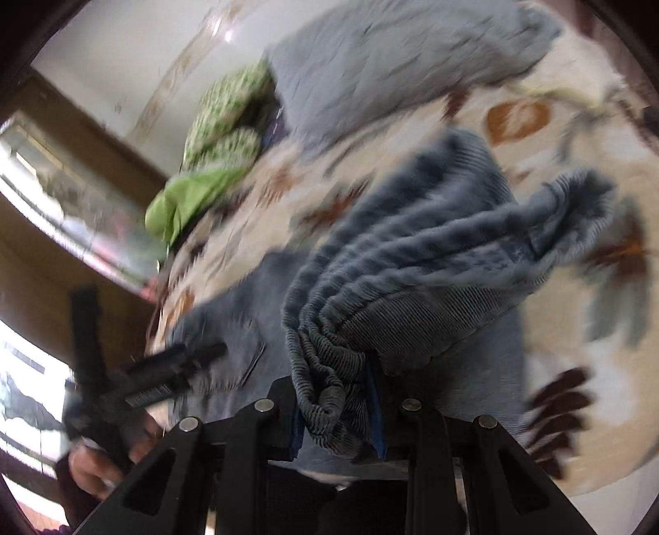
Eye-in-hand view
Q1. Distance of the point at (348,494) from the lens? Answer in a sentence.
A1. Along the camera's viewing axis, the point at (348,494) is 185 mm out.

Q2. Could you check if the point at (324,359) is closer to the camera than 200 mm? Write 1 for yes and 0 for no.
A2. 1

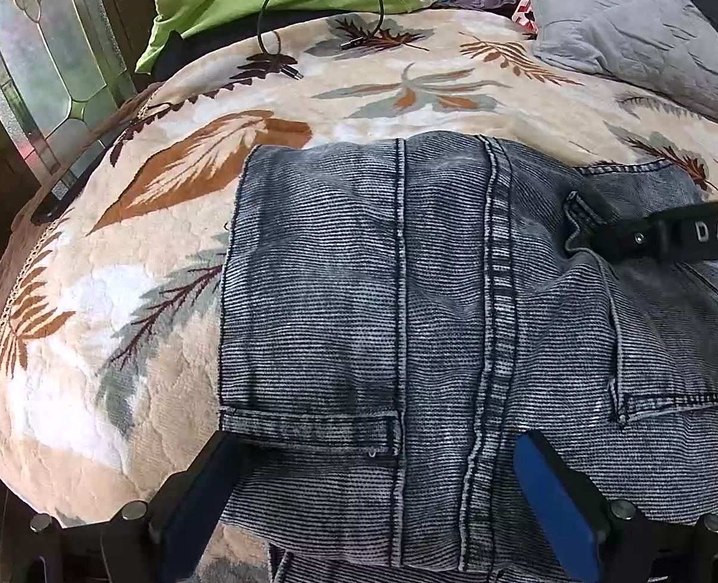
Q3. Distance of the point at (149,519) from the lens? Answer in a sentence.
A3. Along the camera's viewing axis, the point at (149,519) is 59 mm out.

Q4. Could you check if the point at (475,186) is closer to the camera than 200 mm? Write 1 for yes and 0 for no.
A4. 1

